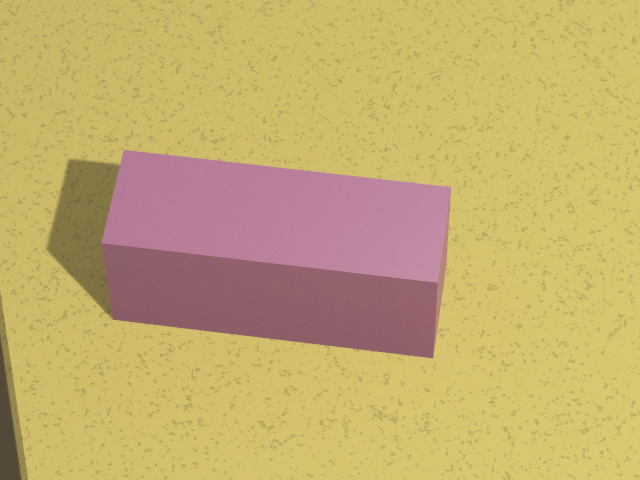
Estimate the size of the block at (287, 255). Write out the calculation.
Real span: about 9.9 cm
Edge pixels: (104, 234), (444, 273)
Apparent span = sqrt((444 - 104)^2 + (273 - 234)^2) = 342 px
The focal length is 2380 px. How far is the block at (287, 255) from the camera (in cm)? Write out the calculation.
Distance from the camera = focal length * real span / apparent span = 2380 * 9.9 / 342 = 68.9 cm
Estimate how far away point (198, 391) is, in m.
0.703
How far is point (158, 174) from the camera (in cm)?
69.6
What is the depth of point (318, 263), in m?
0.678
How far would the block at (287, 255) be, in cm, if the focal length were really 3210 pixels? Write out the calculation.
Distance from the camera = focal length * real span / apparent span = 3210 * 9.9 / 342 = 92.9 cm
